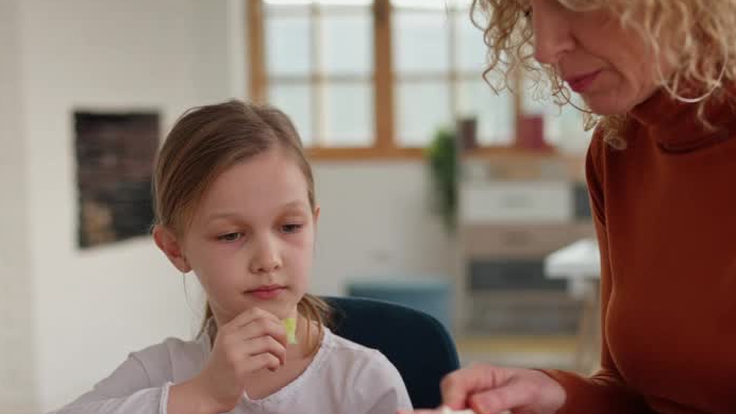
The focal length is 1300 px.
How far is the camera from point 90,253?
19.0ft

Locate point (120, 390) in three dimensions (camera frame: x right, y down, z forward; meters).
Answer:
(-0.30, 0.22, 1.61)

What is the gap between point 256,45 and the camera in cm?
808

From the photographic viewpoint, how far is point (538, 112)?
7.57 meters

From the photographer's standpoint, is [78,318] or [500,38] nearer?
[500,38]

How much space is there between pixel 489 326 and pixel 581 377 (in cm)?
576

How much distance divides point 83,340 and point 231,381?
4.53 m

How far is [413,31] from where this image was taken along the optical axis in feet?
25.8

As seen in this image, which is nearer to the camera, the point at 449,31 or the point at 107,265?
the point at 107,265

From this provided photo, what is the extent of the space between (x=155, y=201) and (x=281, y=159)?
0.78 feet

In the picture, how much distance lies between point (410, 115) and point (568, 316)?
1.68 m

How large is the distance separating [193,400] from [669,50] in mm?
617

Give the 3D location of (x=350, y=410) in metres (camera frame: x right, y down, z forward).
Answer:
(-0.02, 0.25, 1.61)

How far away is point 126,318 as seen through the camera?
624 centimetres

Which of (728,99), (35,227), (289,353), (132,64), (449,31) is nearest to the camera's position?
(728,99)

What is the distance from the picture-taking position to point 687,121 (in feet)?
4.36

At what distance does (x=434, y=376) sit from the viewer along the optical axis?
1668 millimetres

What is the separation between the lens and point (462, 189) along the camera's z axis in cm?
702

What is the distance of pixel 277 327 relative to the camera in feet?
4.50

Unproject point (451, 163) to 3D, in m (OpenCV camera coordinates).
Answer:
(0.48, -0.25, 7.45)

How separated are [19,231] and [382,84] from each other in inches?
124

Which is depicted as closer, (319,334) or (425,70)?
(319,334)

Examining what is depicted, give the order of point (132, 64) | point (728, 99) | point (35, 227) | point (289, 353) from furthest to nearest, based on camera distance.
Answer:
point (132, 64)
point (35, 227)
point (289, 353)
point (728, 99)
